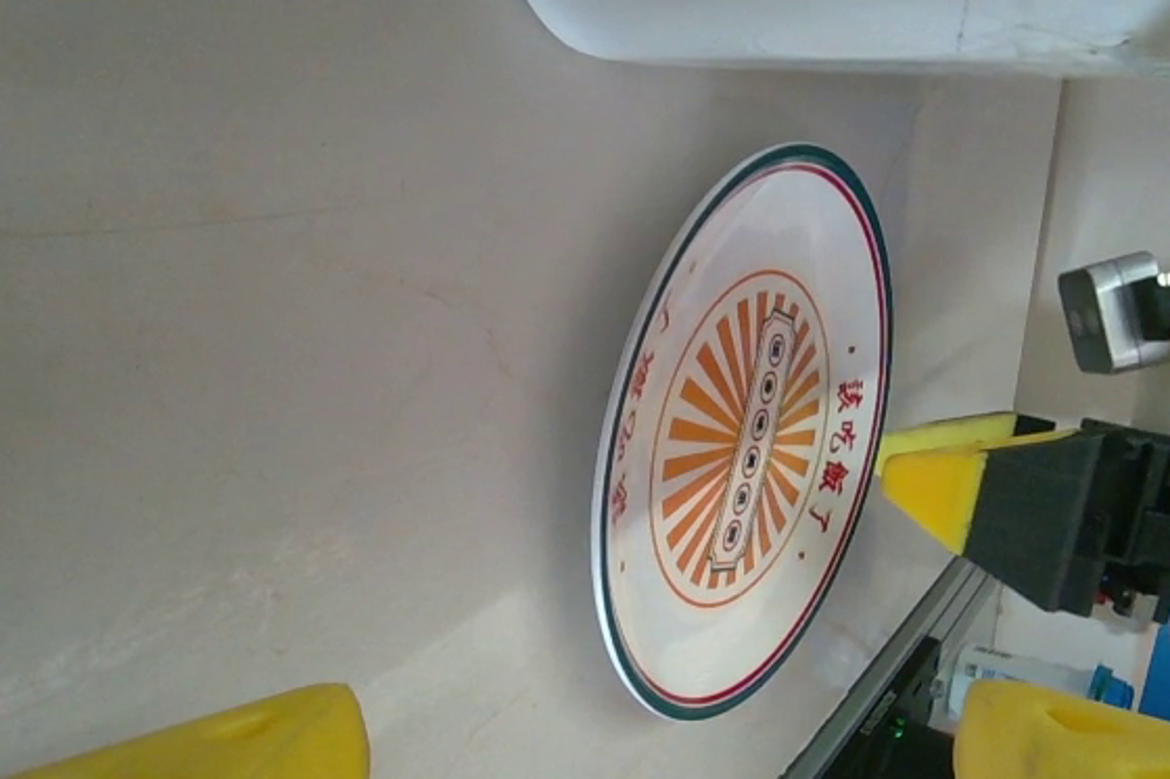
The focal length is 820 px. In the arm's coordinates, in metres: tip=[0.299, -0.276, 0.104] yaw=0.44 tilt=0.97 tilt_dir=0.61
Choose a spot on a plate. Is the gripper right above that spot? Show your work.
Plate: pixel (751, 387)
Spot straight below the gripper: (253, 540)
Offset right in the picture ≈ 0.171 m
Offset up in the picture ≈ -0.013 m, after correcting for the viewing angle (in raw pixels, the point is above the landing spot)
Picture right, in the arm's axes = (cos(yaw), sin(yaw)) = (cos(0.44), sin(0.44)) = (0.905, 0.426)
Picture up, in the arm's axes = (-sin(yaw), cos(yaw)) = (-0.426, 0.905)
Move = offset right * picture right + offset up * picture up = 0.171 * (0.905, 0.426) + (-0.013) * (-0.426, 0.905) = (0.160, 0.061) m
Target = tip + move = (0.299, -0.276) + (0.160, 0.061) = (0.459, -0.215) m
Distance to move = sqrt(0.160^2 + 0.061^2) = 0.171 m
Lined up (within 0.02 m)? 0.171 >= 0.02, so no
